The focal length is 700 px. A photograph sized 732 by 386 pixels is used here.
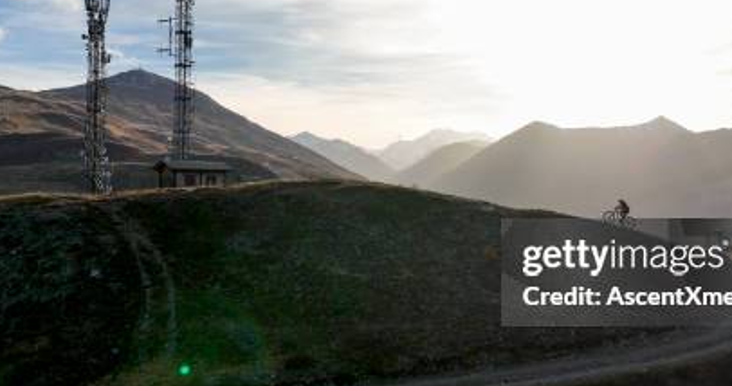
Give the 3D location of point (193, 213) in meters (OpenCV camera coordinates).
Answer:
(-12.98, 1.56, 53.89)

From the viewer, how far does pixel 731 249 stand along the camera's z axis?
202ft

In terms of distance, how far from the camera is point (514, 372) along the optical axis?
116 feet

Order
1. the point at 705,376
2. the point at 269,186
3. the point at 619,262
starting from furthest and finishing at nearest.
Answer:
the point at 269,186 → the point at 619,262 → the point at 705,376

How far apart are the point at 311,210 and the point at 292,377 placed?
70.3 feet

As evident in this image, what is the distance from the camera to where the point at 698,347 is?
37.7m

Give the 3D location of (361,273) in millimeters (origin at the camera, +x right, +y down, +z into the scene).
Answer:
(-277, 5284, 46468)

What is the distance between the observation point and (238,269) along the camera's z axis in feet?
153

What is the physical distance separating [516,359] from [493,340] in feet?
7.64

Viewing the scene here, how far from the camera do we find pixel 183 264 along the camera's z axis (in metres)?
47.2

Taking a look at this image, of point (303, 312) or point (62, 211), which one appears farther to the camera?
point (62, 211)

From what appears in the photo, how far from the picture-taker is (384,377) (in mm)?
35137

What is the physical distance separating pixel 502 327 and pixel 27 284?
28.8m

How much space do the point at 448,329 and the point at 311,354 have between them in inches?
319

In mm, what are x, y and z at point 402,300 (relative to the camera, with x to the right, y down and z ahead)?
(2291, 6603, 43332)

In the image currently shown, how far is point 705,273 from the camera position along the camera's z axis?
50.7 m

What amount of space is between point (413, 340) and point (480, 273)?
10.4 metres

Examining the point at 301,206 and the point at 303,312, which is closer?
the point at 303,312

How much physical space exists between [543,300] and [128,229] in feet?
96.2

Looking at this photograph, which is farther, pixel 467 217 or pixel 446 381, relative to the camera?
pixel 467 217

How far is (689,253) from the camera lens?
52.1 meters

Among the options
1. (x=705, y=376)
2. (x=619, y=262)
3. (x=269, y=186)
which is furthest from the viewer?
(x=269, y=186)

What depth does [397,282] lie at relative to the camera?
45.5 metres
